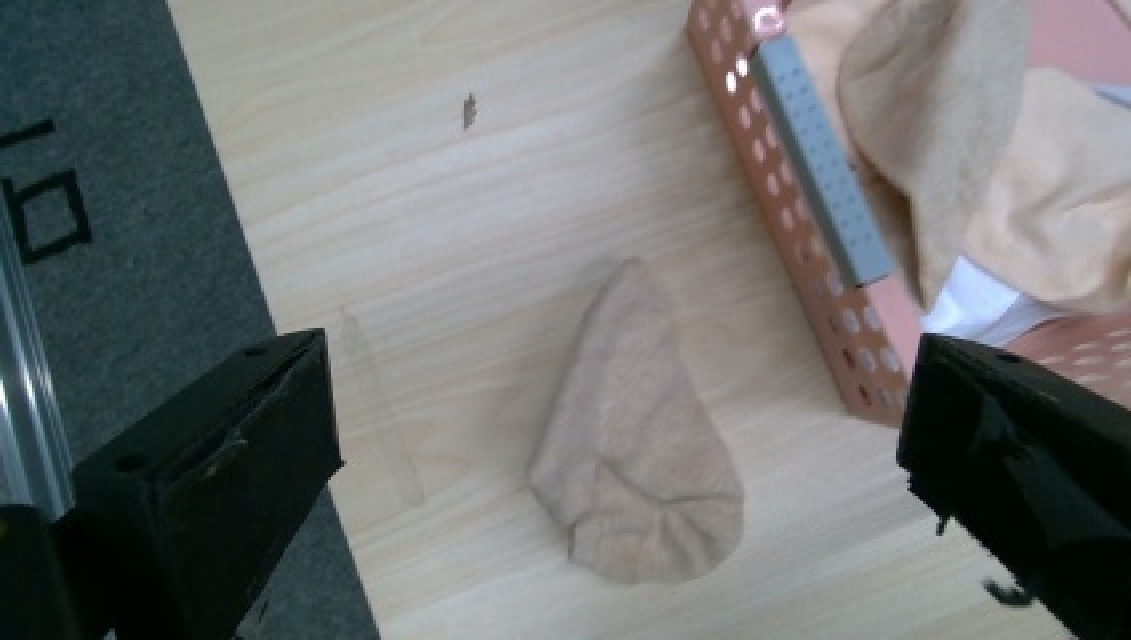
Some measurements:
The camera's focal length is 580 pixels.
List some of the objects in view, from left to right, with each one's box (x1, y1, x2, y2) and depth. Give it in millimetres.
- clear plastic strip: [0, 200, 72, 520]; 849 mm
- beige sock: [528, 259, 744, 584]; 244 mm
- pink perforated basket: [688, 0, 1131, 424]; 202 mm
- beige sock: [838, 0, 1030, 307]; 208 mm
- white cloth: [923, 256, 1067, 347]; 237 mm
- beige sock: [966, 69, 1131, 315]; 227 mm

